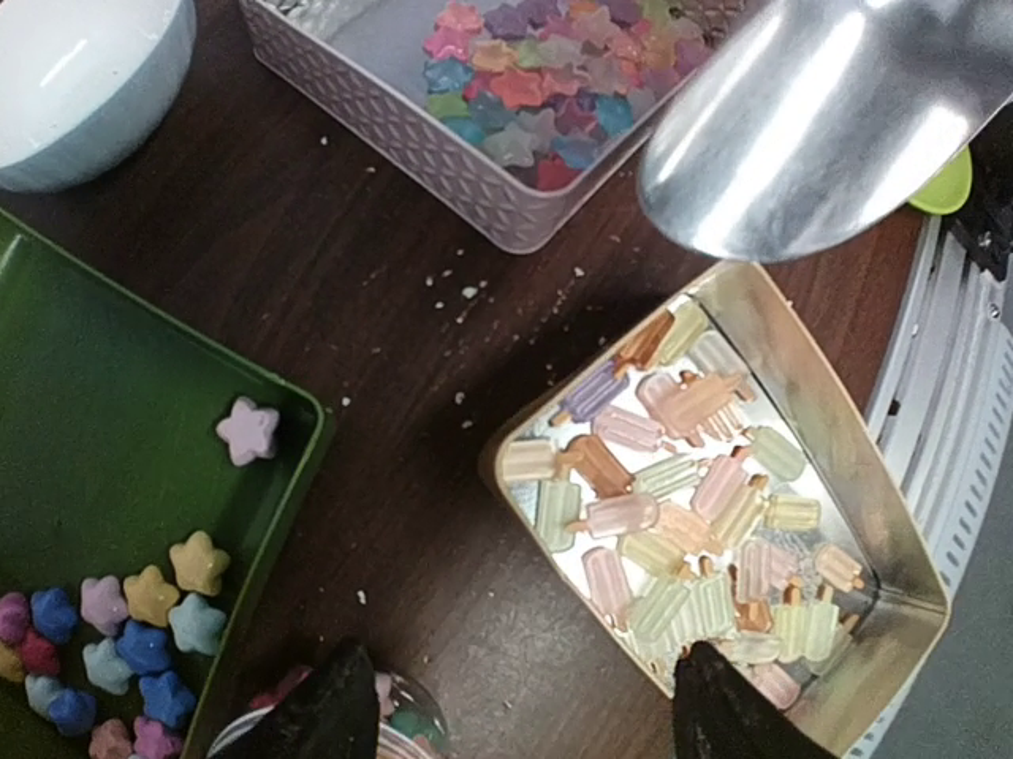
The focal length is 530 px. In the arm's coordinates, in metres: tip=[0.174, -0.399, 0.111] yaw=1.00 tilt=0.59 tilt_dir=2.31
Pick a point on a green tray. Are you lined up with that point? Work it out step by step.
Green tray: pixel (114, 394)
Going straight down, the gripper lands at: (479, 576)
Gap right in the picture ≈ -0.148 m
Gap up in the picture ≈ 0.063 m
Picture right, in the arm's axes = (cos(yaw), sin(yaw)) = (cos(1.00), sin(1.00)) = (0.540, 0.841)
Picture up, in the arm's axes = (-sin(yaw), cos(yaw)) = (-0.841, 0.540)
Move = gap right × picture right + gap up × picture up = -0.148 × (0.540, 0.841) + 0.063 × (-0.841, 0.540) = (-0.133, -0.090) m
Goal = tip + move = (0.174, -0.399) + (-0.133, -0.090) = (0.041, -0.489) m
Distance to move = √((-0.133)² + (-0.090)²) = 0.161 m
Lined up (within 0.02 m)? 0.161 ≥ 0.02, so no
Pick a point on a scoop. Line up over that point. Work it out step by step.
Scoop: pixel (831, 106)
Going straight down, the gripper lands at: (479, 576)
Gap right in the picture ≈ 0.053 m
Gap up in the picture ≈ 0.106 m
Picture right, in the arm's axes = (cos(yaw), sin(yaw)) = (cos(1.00), sin(1.00)) = (0.540, 0.841)
Picture up, in the arm's axes = (-sin(yaw), cos(yaw)) = (-0.841, 0.540)
Move = gap right × picture right + gap up × picture up = 0.053 × (0.540, 0.841) + 0.106 × (-0.841, 0.540) = (-0.061, 0.102) m
Goal = tip + move = (0.174, -0.399) + (-0.061, 0.102) = (0.113, -0.297) m
Distance to move = √((-0.061)² + 0.102²) = 0.119 m
Already lined up (within 0.02 m)? 0.119 ≥ 0.02, so no
